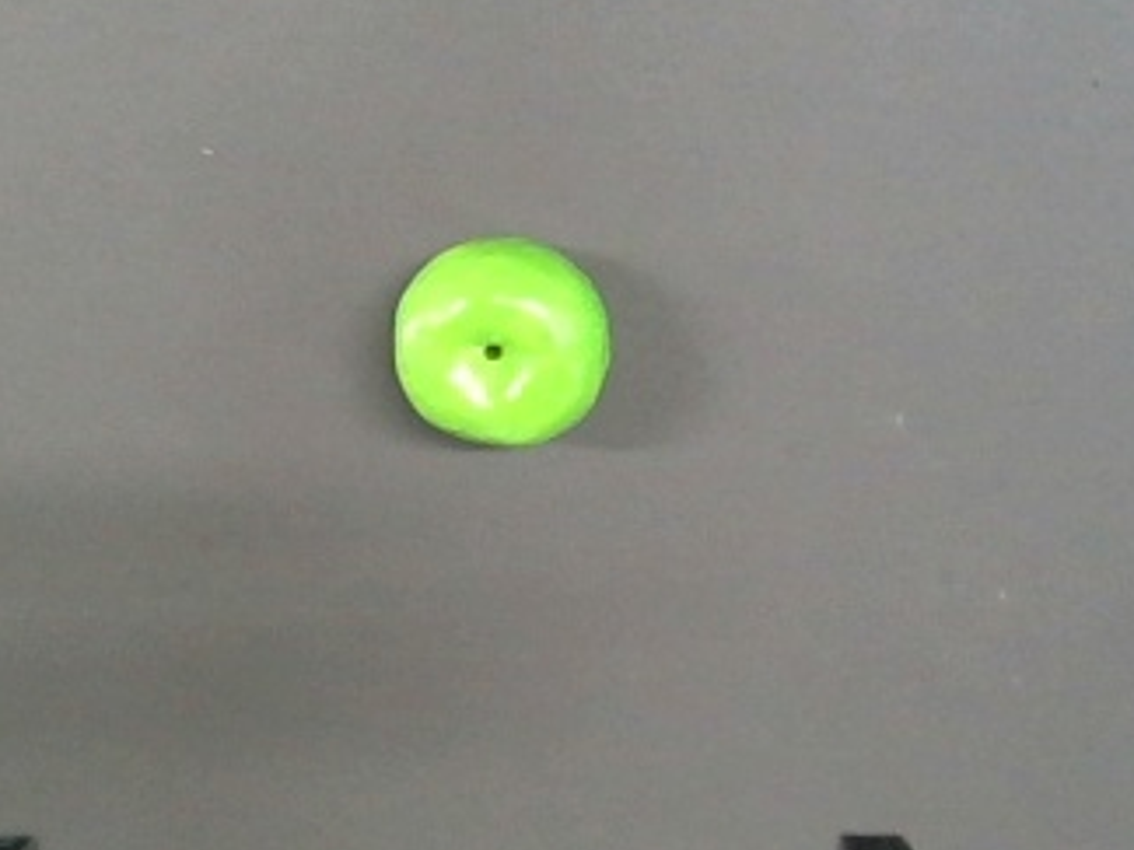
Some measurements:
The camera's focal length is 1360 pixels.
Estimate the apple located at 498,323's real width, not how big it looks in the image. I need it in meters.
I'd estimate 0.075 m.
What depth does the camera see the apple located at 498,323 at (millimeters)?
I'd estimate 473 mm.
